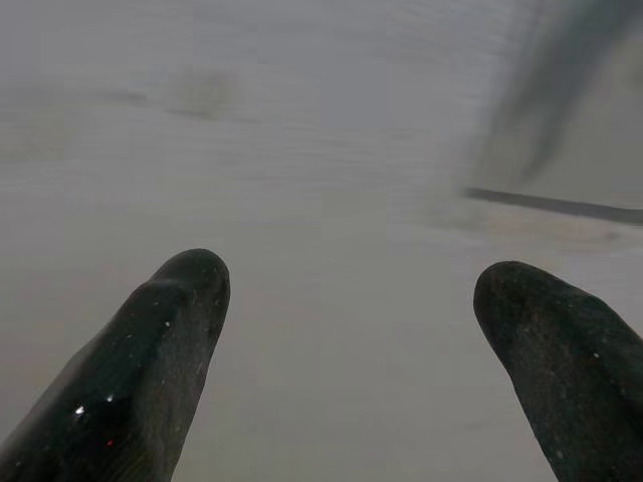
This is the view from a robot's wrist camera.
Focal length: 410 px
measured depth of the surface at (x=243, y=119) = 21.0 cm
measured depth of the surface at (x=115, y=71) = 19.9 cm
measured depth of the surface at (x=169, y=442) = 7.0 cm
measured depth of the surface at (x=121, y=114) = 20.9 cm
measured depth of the surface at (x=547, y=205) = 23.2 cm
measured depth of the surface at (x=66, y=174) = 22.5 cm
